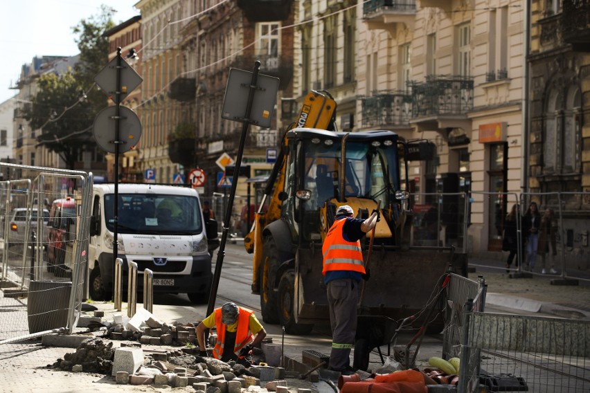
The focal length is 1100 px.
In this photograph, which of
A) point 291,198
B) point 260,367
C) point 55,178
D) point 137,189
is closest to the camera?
point 260,367

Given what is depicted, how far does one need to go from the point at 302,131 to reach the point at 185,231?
450 centimetres

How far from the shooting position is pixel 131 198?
18594 millimetres

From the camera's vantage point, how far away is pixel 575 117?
2831 centimetres

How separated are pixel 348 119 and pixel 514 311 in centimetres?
2437

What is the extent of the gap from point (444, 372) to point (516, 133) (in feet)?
71.6

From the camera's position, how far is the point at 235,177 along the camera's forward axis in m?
13.1

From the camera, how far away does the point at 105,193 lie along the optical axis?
1836cm

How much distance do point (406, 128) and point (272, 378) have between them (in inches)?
1098

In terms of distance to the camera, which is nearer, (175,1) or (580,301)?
(580,301)

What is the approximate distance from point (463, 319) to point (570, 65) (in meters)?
21.8

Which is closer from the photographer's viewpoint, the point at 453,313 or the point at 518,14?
the point at 453,313

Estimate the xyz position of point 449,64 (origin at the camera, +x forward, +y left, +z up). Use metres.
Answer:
(34.94, -4.88, 4.20)

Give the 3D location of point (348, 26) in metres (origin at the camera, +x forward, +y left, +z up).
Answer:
(44.31, -2.15, 6.83)

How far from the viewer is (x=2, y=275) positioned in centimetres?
1373

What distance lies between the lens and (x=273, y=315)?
49.6ft

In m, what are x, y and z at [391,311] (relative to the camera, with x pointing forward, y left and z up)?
(13.34, -1.17, -1.39)

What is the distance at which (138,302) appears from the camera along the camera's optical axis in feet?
59.4

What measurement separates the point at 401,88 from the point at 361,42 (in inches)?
173

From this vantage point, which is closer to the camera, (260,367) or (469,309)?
(469,309)

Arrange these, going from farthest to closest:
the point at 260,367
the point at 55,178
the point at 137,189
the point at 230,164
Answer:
the point at 230,164, the point at 137,189, the point at 55,178, the point at 260,367

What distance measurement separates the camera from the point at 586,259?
21.0 m

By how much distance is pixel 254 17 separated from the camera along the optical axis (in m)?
56.9
